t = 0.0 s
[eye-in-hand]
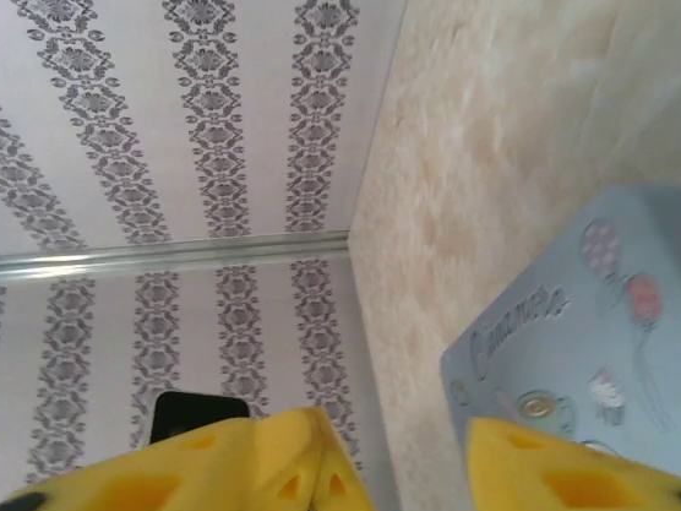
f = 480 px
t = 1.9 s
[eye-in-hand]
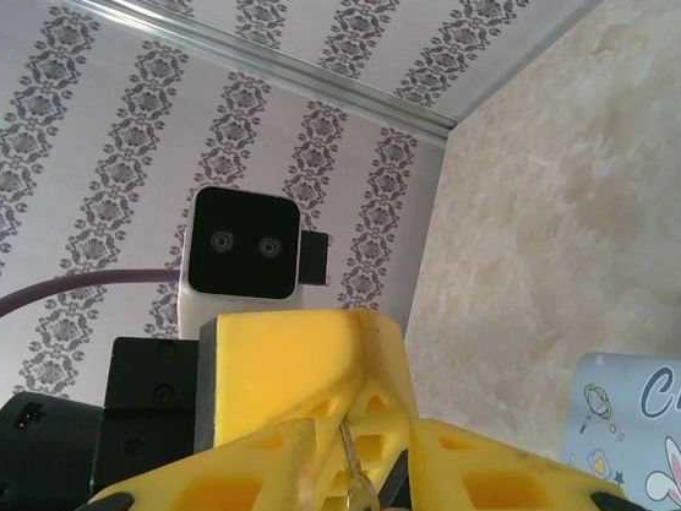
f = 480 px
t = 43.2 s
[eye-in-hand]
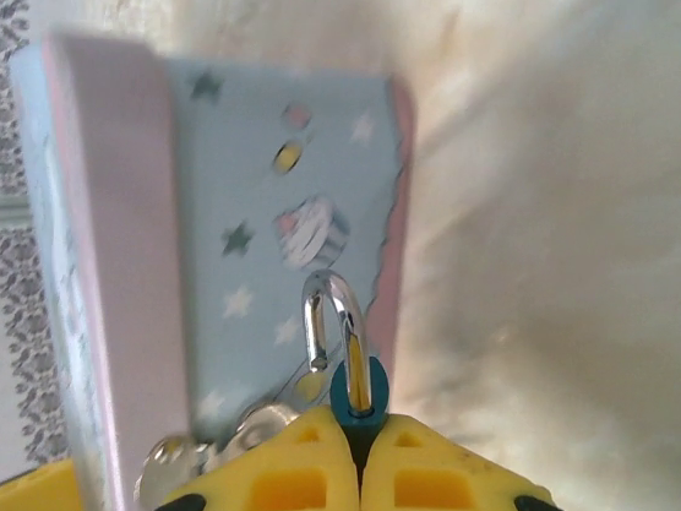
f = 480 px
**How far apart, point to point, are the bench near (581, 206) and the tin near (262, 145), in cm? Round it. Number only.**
6

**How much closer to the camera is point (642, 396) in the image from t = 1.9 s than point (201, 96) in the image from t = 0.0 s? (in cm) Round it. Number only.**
38

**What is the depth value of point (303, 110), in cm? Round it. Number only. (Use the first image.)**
64

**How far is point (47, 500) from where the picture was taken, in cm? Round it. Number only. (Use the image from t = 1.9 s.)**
19

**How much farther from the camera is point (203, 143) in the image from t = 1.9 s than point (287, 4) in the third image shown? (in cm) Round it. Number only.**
60

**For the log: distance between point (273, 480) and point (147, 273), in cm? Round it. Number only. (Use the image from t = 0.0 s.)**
81

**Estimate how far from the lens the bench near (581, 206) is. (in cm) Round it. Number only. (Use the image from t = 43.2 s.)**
9

